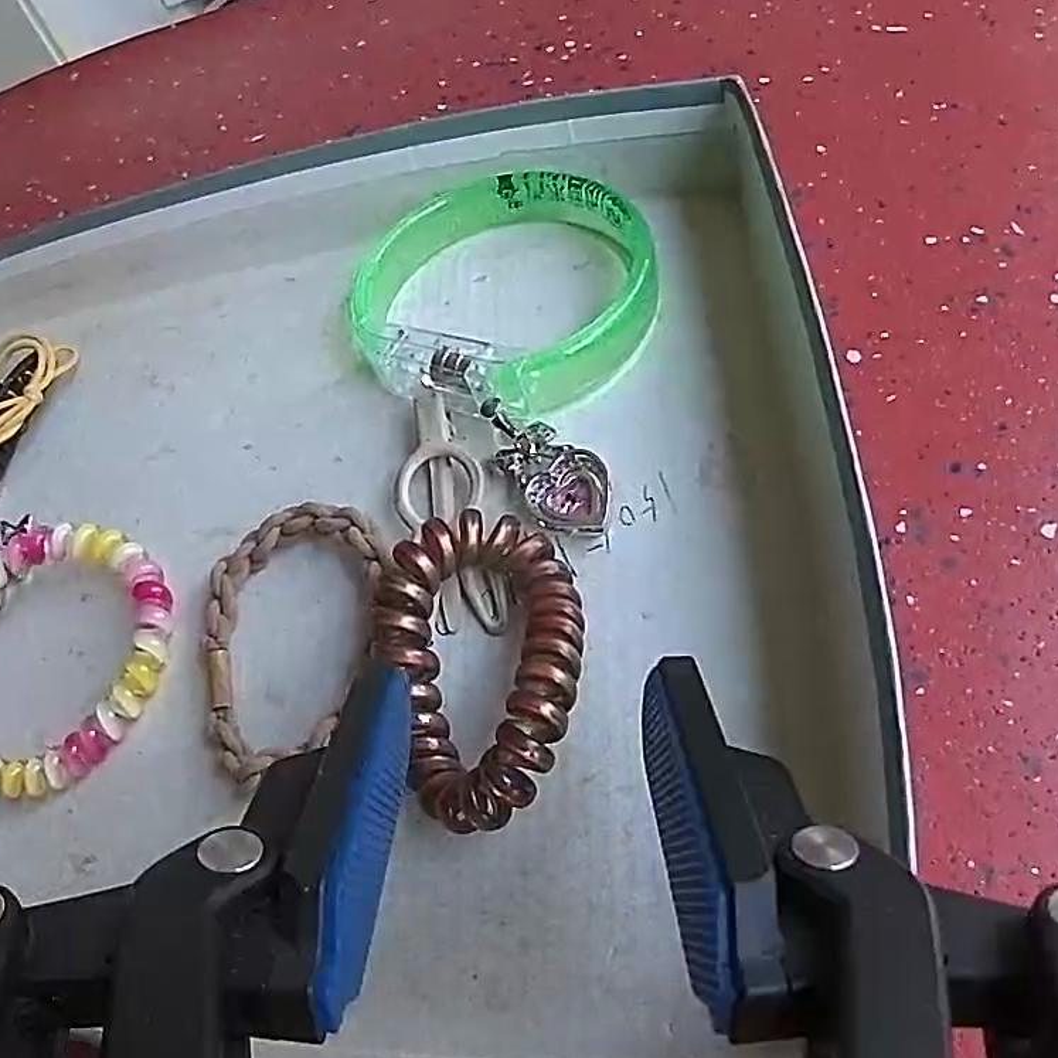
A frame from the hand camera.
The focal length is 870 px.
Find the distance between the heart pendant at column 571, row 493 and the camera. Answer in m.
roughly 0.174 metres

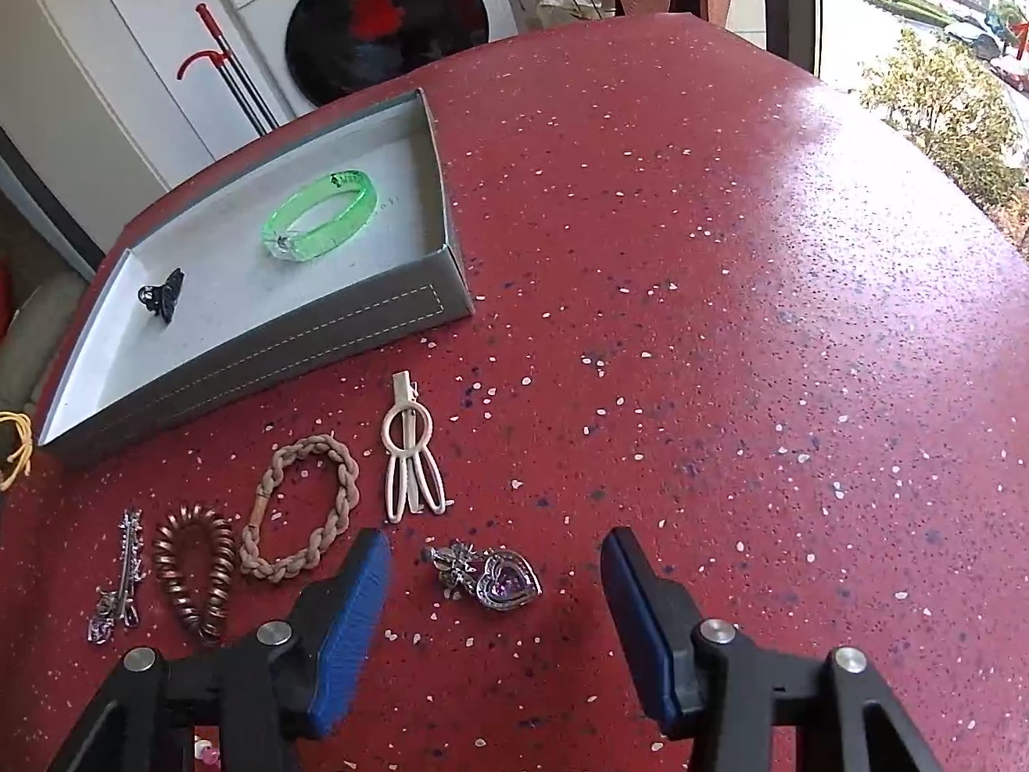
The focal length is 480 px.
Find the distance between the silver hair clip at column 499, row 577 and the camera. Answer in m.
roughly 0.139 metres

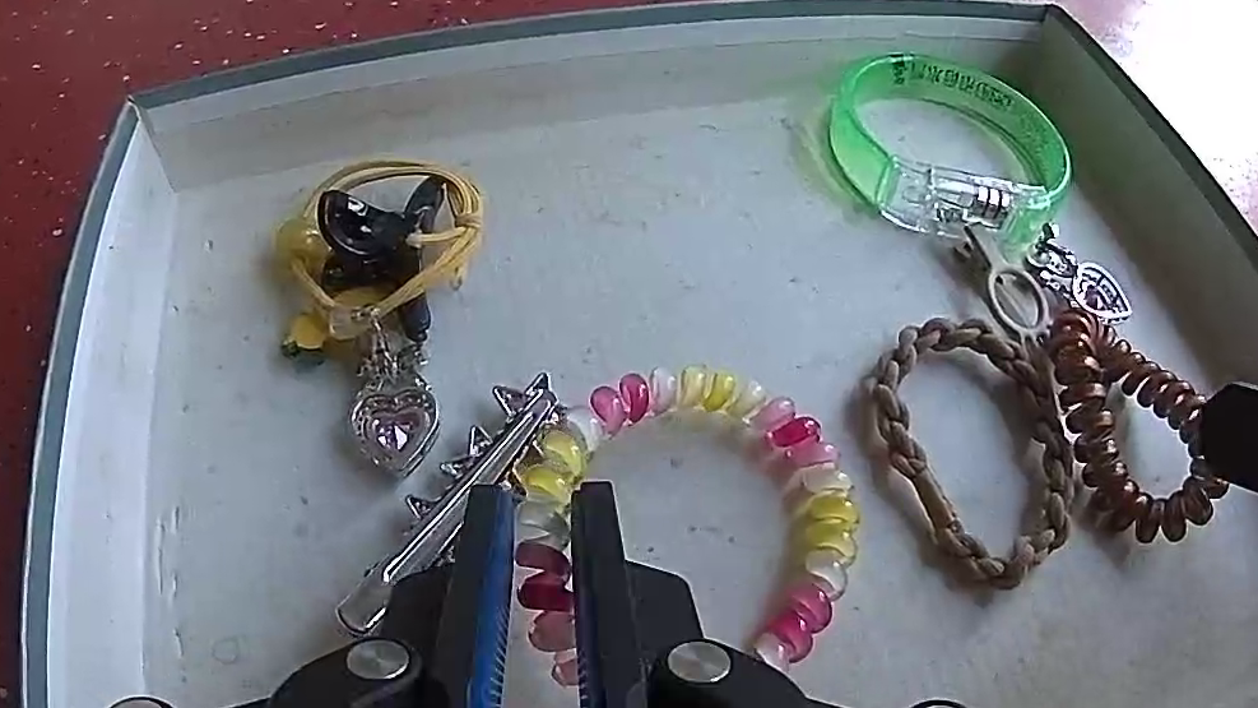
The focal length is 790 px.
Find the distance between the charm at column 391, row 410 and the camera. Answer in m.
roughly 0.156 metres

